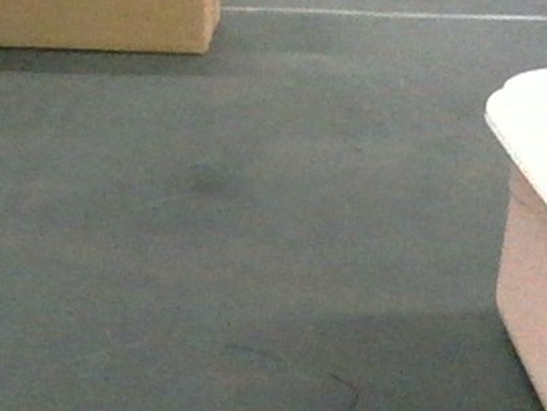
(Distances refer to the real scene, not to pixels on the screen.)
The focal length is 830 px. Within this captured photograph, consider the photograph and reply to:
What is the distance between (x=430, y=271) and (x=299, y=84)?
0.525 metres

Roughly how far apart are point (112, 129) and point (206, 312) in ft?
1.329

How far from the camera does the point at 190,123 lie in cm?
93.2

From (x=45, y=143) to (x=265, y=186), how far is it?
0.248 m

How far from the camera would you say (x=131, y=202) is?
2.354 feet

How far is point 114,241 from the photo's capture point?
2.118ft

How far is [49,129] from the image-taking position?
0.892 metres

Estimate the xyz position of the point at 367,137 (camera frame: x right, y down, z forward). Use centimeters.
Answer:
(9.8, -7.1, 91.1)

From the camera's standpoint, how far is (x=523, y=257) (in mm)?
482

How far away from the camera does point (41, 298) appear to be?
0.556 metres

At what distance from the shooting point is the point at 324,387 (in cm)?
47.6

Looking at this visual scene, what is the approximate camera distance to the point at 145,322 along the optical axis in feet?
1.750

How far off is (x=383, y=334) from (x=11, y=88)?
67.8 cm

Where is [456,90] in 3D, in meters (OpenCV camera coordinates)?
(0.232, -0.145, 1.103)

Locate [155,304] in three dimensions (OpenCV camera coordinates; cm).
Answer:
(-8.2, 6.8, 55.7)

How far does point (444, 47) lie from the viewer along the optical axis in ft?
4.370

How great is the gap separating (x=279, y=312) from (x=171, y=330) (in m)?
0.076
